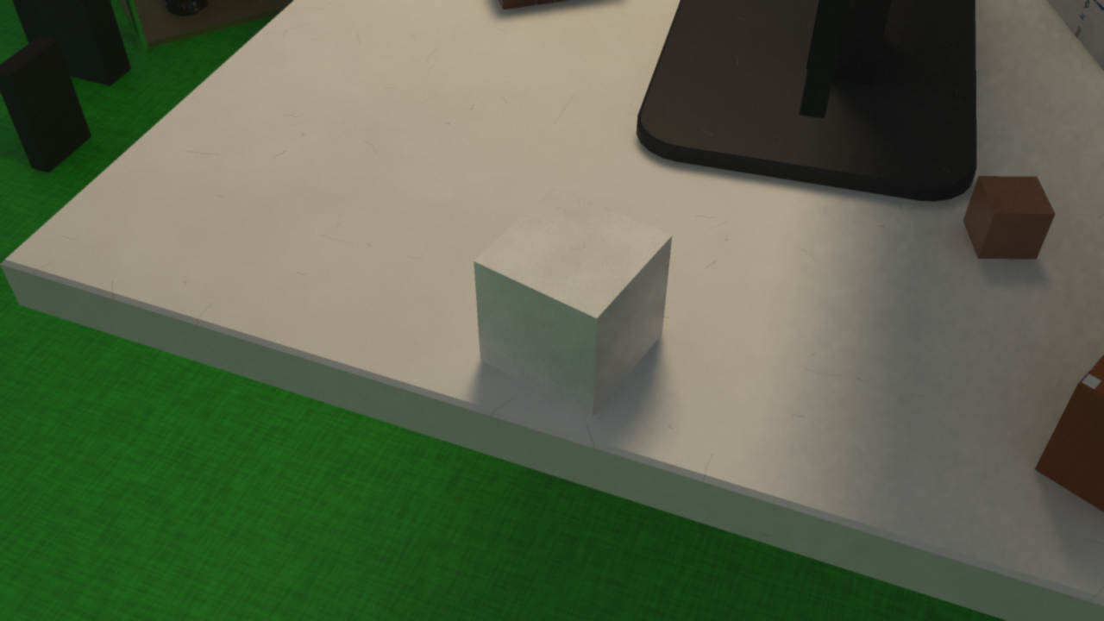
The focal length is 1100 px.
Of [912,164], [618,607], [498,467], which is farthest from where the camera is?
[498,467]

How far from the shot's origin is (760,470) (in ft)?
1.375

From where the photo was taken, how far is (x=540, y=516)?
1477 mm

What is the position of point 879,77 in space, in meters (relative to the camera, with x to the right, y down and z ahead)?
(0.176, -0.126, 0.594)

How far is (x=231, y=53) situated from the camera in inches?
90.51

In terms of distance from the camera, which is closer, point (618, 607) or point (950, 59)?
point (950, 59)

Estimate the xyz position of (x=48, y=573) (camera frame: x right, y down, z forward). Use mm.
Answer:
(-646, 338, 1414)

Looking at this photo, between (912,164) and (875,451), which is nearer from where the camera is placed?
(875,451)

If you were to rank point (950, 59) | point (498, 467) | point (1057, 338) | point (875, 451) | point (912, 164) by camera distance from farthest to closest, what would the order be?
point (498, 467), point (950, 59), point (912, 164), point (1057, 338), point (875, 451)

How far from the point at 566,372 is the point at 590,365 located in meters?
0.015

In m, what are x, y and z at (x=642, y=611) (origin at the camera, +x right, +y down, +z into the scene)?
(0.114, 0.376, 1.376)

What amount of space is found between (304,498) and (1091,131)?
3.818 ft

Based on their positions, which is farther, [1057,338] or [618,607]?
[618,607]

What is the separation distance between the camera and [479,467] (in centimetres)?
153.5

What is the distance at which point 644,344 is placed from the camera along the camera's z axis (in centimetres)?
45.6

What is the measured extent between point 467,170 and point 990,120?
278mm

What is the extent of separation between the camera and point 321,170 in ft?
1.810

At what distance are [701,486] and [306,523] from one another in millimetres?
1137

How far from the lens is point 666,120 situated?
56.5 centimetres

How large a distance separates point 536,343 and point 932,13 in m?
0.363

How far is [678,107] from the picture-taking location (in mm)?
573

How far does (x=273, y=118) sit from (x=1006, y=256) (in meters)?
0.372

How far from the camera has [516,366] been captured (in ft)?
1.467
